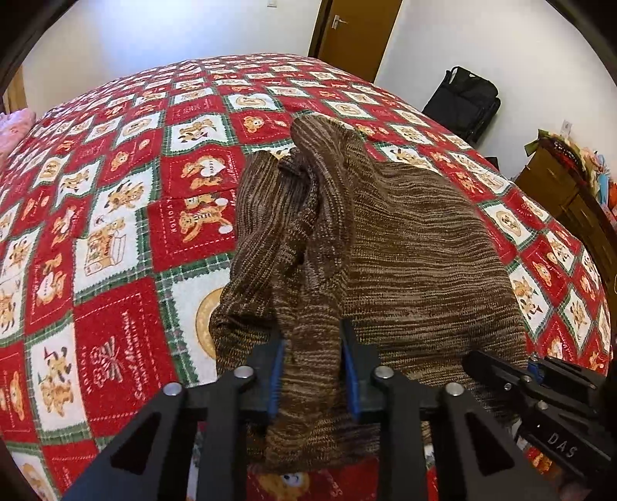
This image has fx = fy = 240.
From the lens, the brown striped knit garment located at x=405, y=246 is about 161 mm away.
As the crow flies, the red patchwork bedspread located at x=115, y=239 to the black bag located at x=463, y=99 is 2238 mm.
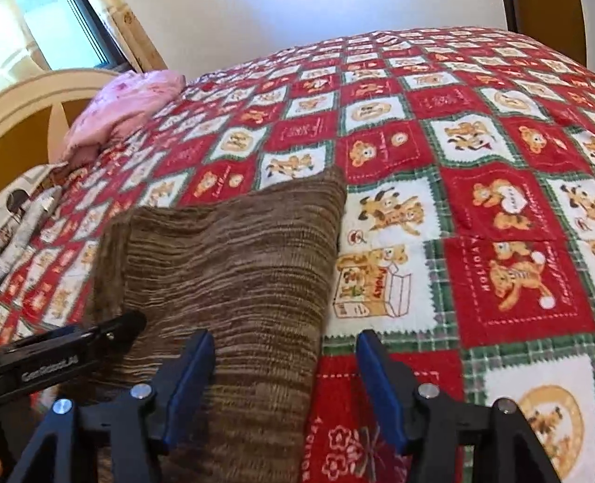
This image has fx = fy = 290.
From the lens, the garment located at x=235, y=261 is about 159 mm away.
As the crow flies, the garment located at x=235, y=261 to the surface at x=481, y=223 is 165 mm.
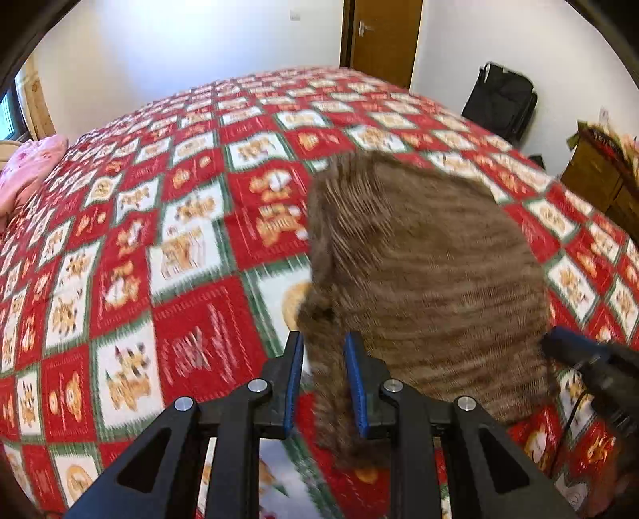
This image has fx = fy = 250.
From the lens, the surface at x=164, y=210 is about 243 mm away.
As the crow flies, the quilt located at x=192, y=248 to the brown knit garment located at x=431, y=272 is 203 mm.
